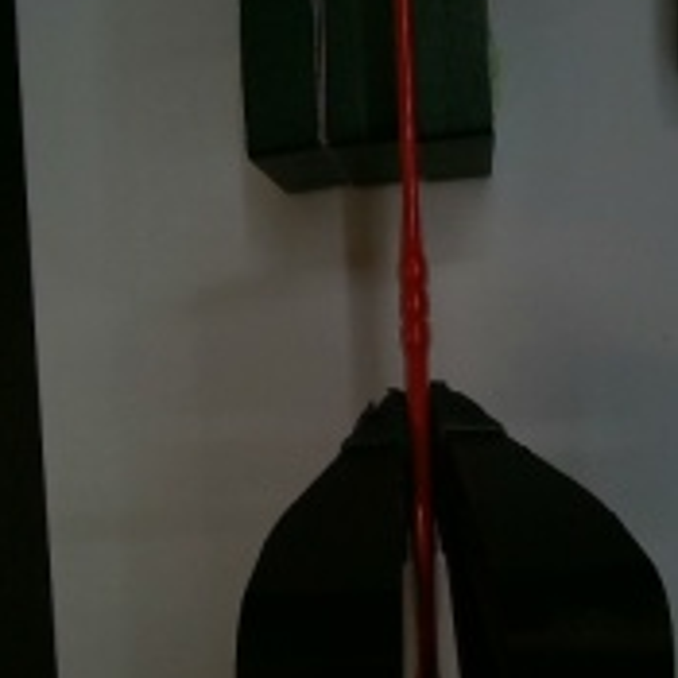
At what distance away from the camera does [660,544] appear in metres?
0.17

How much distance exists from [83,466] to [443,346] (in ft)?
0.41

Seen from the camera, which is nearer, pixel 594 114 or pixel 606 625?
pixel 606 625

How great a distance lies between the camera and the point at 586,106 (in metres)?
0.17

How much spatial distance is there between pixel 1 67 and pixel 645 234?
0.22 metres

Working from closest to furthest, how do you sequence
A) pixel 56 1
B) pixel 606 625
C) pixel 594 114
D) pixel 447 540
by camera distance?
1. pixel 606 625
2. pixel 447 540
3. pixel 594 114
4. pixel 56 1

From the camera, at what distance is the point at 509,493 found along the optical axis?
0.295 feet

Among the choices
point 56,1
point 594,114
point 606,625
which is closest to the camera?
point 606,625

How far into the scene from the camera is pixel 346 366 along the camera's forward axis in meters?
0.19

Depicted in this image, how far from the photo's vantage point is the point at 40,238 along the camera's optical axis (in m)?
0.22

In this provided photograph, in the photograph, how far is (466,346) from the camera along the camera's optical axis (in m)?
0.18

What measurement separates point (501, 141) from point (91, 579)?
0.17 m

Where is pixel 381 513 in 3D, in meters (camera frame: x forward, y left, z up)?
(0.090, -0.006, -0.020)

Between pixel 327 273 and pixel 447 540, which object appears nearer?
pixel 447 540

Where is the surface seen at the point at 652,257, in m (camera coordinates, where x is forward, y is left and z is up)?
(0.169, -0.091, 0.018)

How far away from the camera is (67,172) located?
8.46 inches

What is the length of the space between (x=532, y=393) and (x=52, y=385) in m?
0.16

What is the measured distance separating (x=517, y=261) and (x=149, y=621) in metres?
0.15

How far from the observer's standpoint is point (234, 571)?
199 millimetres

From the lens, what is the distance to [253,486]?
7.78 inches

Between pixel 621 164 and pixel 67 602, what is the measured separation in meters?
0.21

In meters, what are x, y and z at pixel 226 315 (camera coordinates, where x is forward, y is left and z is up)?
(0.200, 0.036, 0.006)

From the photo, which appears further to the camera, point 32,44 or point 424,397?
point 32,44
